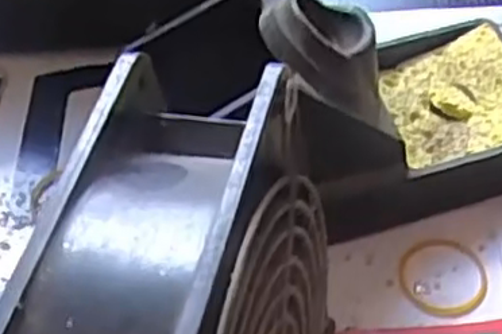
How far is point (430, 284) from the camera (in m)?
0.296
